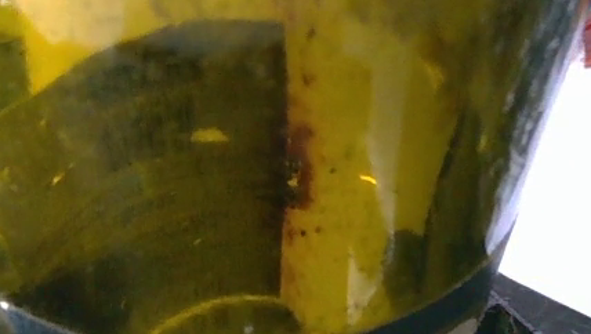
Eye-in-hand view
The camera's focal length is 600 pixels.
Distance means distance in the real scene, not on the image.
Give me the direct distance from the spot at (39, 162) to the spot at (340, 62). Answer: 33 millimetres.
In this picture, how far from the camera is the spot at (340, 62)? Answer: 59 millimetres.
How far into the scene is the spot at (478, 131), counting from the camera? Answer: 69 millimetres.
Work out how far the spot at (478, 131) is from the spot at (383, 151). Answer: 13 millimetres.
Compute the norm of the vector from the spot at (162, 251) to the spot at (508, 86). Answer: 43 millimetres.
